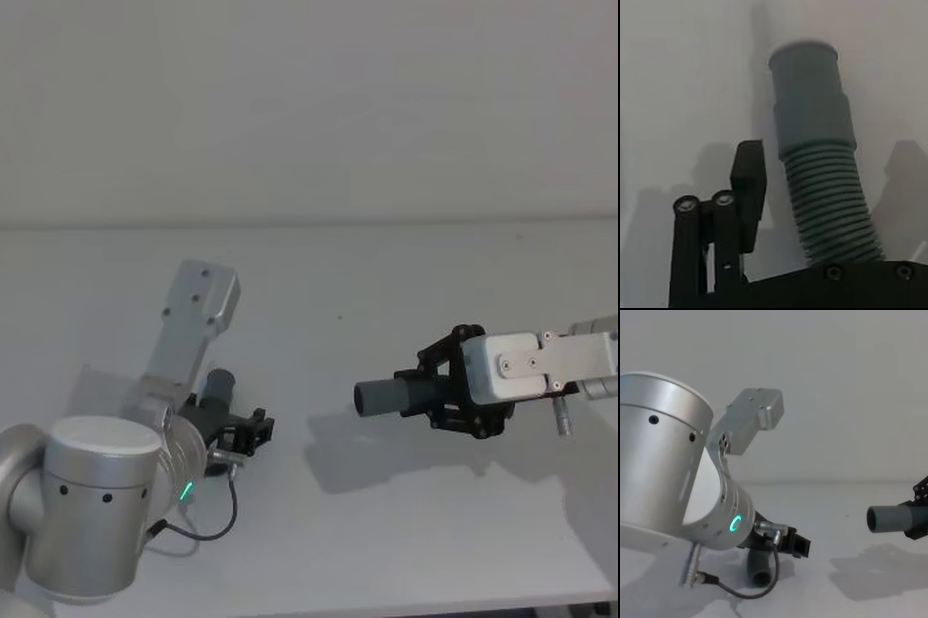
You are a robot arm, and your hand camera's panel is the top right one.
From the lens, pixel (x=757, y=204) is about 164 mm away.
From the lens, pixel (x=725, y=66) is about 195 mm away.
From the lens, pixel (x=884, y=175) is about 180 mm away.
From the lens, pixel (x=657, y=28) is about 200 mm away.
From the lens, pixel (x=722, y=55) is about 196 mm away.
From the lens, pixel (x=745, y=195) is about 163 mm away.
